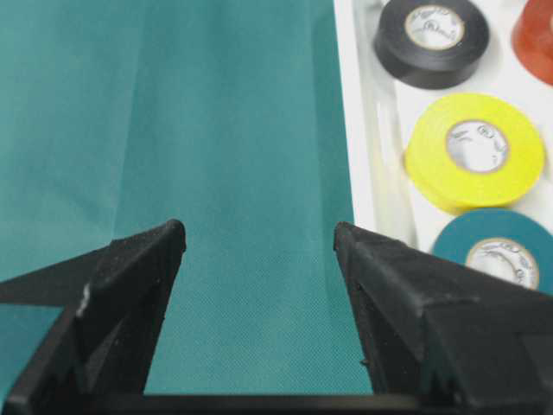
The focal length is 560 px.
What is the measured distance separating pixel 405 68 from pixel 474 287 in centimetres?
27.9

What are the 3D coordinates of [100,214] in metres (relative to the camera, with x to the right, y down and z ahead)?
(-0.100, -0.001, 0.327)

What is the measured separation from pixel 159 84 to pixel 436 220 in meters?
0.195

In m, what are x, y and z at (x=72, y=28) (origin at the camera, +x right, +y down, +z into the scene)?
(-0.138, -0.129, 0.387)

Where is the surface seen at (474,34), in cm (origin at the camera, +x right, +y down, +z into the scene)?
(12.7, -11.5, 35.4)

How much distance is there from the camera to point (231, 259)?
0.315 m

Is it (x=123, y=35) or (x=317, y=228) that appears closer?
(x=317, y=228)

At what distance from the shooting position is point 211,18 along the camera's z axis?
0.389 m

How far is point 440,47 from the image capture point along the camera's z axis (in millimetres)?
350

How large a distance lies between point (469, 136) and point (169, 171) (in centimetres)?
18.0

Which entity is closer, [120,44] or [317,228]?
[317,228]

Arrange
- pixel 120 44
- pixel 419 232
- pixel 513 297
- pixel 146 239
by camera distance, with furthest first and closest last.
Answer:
pixel 120 44
pixel 419 232
pixel 146 239
pixel 513 297

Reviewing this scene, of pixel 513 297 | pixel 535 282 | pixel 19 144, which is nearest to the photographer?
pixel 513 297

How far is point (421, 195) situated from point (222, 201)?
0.116 metres

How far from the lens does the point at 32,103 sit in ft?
1.183

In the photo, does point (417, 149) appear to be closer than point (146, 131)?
Yes

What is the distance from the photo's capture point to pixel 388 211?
0.323 meters

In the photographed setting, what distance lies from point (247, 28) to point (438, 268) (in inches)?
12.31

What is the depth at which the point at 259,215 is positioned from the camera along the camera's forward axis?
32.6 centimetres

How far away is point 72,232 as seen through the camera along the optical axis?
322 mm

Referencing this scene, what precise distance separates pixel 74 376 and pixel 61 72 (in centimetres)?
32.6

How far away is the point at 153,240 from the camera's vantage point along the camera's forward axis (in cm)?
12.9

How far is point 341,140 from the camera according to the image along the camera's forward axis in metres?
0.346
